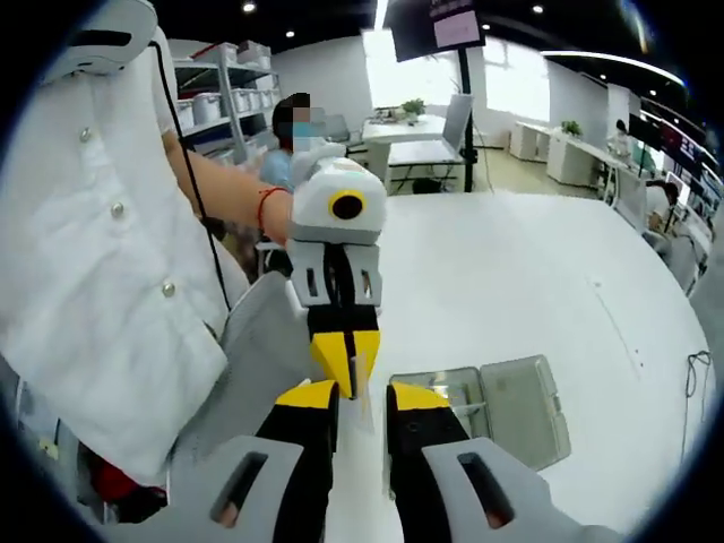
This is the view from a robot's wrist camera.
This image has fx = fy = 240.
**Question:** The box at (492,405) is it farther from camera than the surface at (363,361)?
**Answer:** Yes.

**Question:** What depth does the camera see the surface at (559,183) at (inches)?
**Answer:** 101.4 inches.

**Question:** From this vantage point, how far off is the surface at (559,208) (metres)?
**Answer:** 0.615 metres.

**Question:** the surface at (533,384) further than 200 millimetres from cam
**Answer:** Yes.

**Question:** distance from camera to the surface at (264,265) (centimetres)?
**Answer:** 115.7 centimetres.

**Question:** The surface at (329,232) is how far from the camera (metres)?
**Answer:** 0.188 metres.

